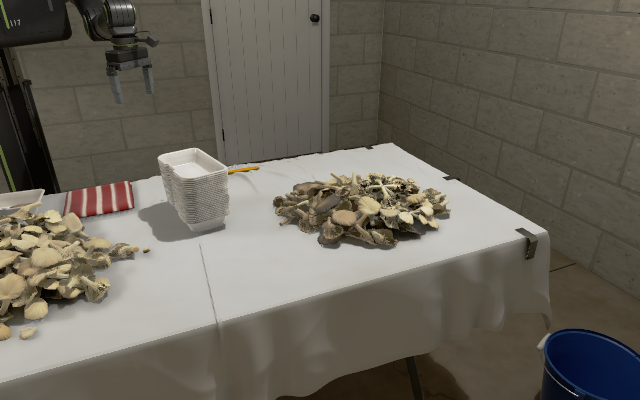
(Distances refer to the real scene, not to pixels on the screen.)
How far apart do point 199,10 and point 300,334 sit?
2.598 metres

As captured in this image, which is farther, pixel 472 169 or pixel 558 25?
pixel 472 169

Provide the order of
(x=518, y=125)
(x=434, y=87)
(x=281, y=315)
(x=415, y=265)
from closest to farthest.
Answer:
(x=281, y=315) < (x=415, y=265) < (x=518, y=125) < (x=434, y=87)

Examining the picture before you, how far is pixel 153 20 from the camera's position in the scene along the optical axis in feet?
8.905

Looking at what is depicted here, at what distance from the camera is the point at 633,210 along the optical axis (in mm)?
1849

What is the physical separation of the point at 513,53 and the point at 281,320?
2097 mm

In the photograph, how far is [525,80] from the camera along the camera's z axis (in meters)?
2.233

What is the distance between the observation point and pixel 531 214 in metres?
2.351

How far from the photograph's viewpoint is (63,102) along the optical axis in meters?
2.701

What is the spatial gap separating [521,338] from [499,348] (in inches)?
4.59

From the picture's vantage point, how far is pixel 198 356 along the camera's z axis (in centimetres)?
70.1

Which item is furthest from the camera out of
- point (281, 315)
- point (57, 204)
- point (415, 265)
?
point (57, 204)

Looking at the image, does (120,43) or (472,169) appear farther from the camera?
(472,169)

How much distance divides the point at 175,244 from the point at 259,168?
424 mm

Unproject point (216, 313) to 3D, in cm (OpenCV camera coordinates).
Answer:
(-17.0, 18.6, 71.8)

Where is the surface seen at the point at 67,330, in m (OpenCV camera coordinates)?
(-0.397, 0.205, 0.687)

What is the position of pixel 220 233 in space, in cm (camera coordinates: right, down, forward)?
(-21.7, 7.3, 95.4)

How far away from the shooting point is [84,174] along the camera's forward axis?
114.90 inches

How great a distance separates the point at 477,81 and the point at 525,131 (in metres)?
0.445

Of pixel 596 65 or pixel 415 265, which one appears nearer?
pixel 415 265

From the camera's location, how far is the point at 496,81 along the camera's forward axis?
2410 mm

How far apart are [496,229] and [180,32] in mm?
2513

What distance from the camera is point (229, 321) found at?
2.332 ft
